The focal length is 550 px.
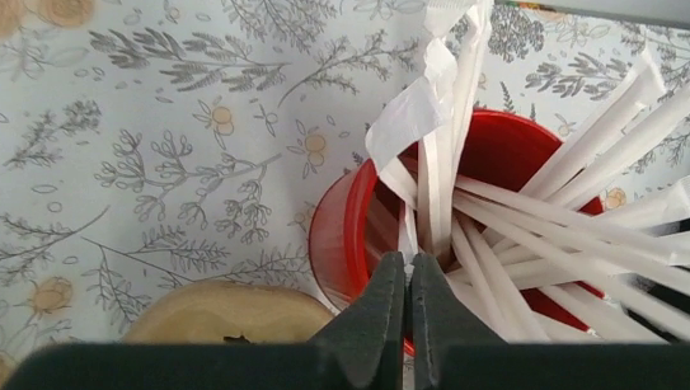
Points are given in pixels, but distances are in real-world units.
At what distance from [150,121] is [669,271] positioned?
28.3cm

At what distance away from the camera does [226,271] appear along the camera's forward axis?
334mm

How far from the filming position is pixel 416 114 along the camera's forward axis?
0.165 metres

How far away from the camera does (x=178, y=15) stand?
1.126 feet

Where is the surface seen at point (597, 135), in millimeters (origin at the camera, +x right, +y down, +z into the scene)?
(90, -21, 184)

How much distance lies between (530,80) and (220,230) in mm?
235

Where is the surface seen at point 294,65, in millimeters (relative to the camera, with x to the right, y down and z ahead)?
(-31, -82, 352)

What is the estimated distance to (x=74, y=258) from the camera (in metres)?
0.322

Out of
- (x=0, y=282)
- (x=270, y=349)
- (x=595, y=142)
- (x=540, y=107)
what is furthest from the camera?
(x=540, y=107)

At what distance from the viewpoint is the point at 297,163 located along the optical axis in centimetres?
34.7

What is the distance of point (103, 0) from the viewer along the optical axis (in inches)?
13.26

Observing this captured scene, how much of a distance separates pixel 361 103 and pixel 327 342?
0.284 m

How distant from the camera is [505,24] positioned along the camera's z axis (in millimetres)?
381

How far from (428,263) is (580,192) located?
9.8 cm

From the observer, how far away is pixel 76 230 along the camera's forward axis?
0.323 meters

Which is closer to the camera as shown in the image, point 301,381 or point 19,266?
point 301,381

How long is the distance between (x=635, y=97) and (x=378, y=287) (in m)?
0.118

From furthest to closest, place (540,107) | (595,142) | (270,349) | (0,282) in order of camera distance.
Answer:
(540,107) > (0,282) > (595,142) > (270,349)

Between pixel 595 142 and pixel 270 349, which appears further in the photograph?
pixel 595 142

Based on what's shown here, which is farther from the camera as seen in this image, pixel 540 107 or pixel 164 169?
pixel 540 107

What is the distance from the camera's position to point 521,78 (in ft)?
1.243

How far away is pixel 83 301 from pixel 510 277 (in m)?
0.238

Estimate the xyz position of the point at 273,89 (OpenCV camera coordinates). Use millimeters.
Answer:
(-43, -66, 348)
